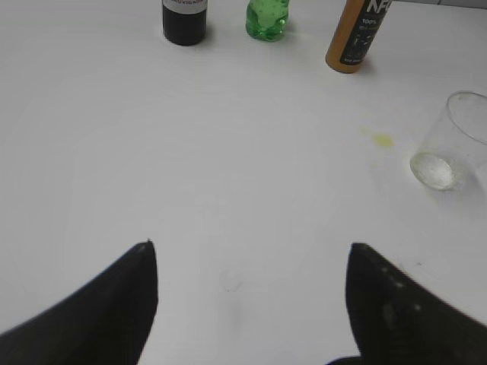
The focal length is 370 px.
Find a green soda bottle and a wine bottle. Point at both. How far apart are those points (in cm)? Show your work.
Green soda bottle: at (267, 19), depth ≈ 49.9 cm
Wine bottle: at (184, 20), depth ≈ 47.4 cm
Offset in the image plane ≈ 10.7 cm
Depth offset = 49.9 − 47.4 = 2.5 cm
Distance = √(offset in the image plane² + depth offset²) = √(10.7² + 2.5²) = 11.0 cm
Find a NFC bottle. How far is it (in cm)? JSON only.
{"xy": [358, 36], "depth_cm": 45.1}
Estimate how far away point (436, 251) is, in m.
0.354
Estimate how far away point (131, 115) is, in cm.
42.2
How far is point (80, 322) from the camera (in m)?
0.075
